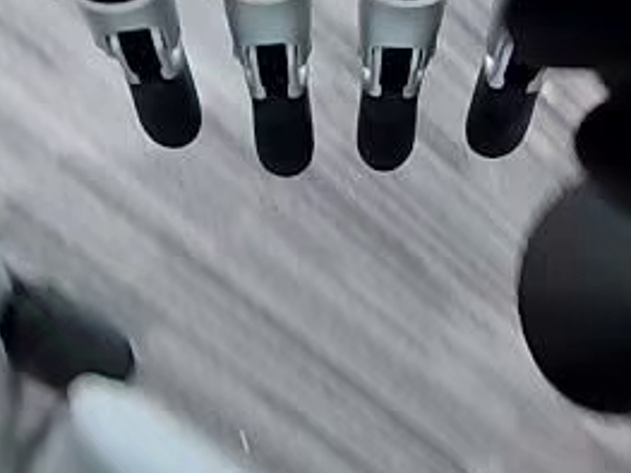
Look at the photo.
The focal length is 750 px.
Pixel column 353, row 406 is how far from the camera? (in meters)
Estimated at 0.627 m.

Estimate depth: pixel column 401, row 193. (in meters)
Close to 0.652 m.

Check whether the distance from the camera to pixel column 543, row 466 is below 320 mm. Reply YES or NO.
NO

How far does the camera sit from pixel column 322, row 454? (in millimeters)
The camera is 615 mm from pixel column 322, row 454.

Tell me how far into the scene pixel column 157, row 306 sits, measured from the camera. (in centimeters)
58.2 cm, roughly.

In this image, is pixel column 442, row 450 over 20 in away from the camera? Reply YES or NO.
YES

